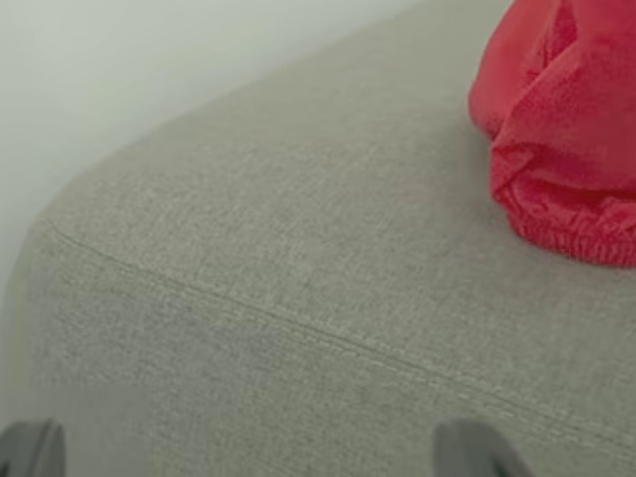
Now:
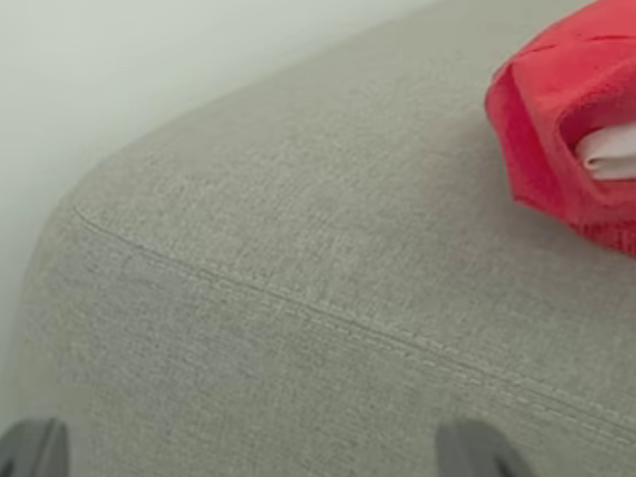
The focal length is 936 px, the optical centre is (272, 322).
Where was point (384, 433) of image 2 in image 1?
[337, 430]
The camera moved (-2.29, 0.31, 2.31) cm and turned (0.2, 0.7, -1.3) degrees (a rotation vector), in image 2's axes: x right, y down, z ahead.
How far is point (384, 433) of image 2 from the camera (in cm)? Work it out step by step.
In image 1: (337, 430)
Lens distortion: small
Corrected for the turn = (337, 430) rotated by (-0.2, -0.7, 1.3) degrees = (323, 435)
Disparity in x = 323 - 384 = -61 px
Pixels from centre = 323 - 272 = 51 px
Depth = (focal length · move right - pixels from centre · move ahead) / disparity = (936 · (-2.29) - 51 · 2.31) / (-61) = (-2143.44 - 117.81) / (-61) = -2261.25 / (-61) = 37.1 cm
